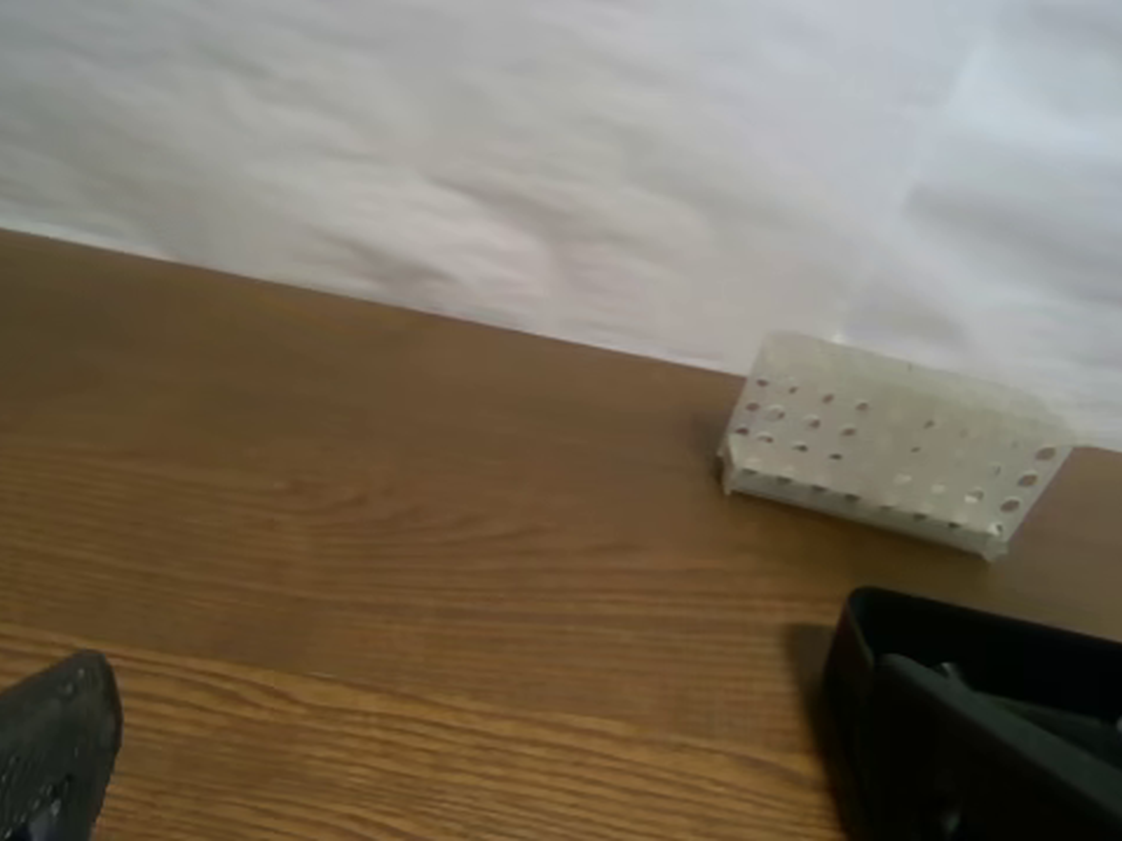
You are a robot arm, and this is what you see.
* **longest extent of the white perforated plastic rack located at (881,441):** 0.194 m
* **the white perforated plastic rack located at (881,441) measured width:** 0.102 m
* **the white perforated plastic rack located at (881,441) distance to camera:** 0.463 m
